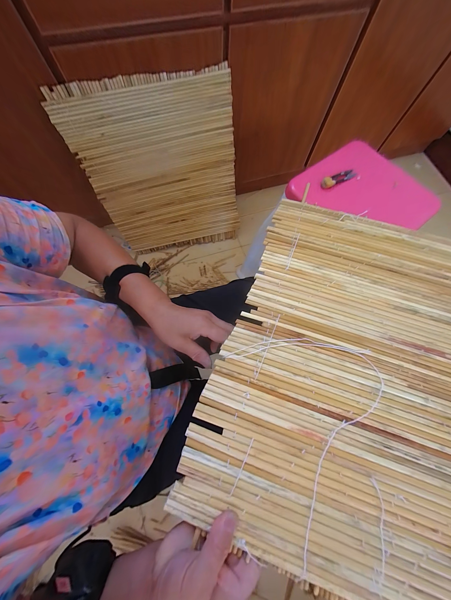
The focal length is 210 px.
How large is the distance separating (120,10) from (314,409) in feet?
2.549

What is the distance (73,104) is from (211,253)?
0.567m

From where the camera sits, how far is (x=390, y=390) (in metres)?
0.237

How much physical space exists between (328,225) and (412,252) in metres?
0.123

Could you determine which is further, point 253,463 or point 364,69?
point 364,69

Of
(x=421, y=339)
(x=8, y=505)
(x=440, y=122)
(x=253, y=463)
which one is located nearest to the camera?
(x=8, y=505)

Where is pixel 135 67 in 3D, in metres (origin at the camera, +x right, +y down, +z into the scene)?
(-0.202, -0.524, 0.471)

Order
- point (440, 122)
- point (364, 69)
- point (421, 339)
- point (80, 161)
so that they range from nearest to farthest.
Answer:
point (421, 339)
point (80, 161)
point (364, 69)
point (440, 122)

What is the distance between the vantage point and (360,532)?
0.193 meters

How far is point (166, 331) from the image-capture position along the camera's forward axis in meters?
0.295

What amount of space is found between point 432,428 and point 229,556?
24.2 cm

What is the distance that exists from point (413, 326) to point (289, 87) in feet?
2.535

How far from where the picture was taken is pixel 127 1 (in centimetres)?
40.7

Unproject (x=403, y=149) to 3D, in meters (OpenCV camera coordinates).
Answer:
(0.913, -0.772, 1.072)

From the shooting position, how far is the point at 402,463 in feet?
0.696

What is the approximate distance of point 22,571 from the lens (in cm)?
18.5

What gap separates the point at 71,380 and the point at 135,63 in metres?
0.660

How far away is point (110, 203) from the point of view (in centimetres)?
68.4

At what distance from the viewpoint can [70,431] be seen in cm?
20.7

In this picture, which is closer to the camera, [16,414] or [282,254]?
[16,414]

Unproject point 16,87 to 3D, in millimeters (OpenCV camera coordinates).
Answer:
(-443, -449, 442)

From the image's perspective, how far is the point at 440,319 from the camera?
0.879ft
